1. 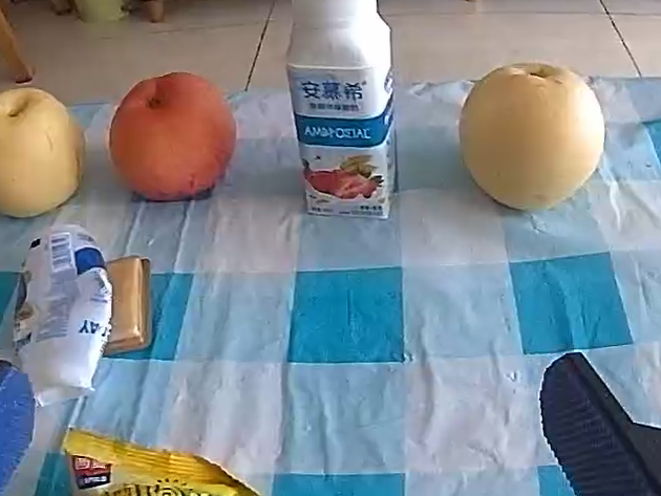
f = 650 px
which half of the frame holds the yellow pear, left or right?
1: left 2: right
1

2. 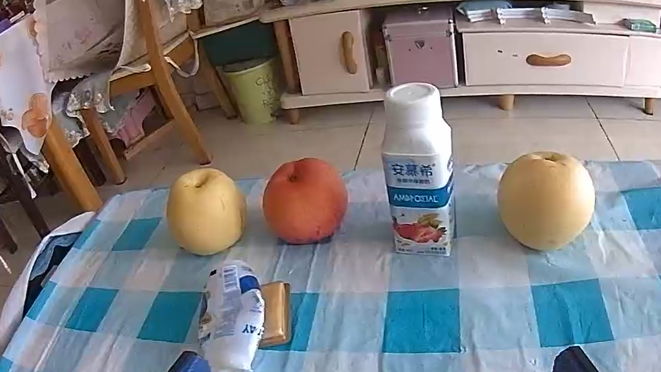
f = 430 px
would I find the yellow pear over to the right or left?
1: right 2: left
2

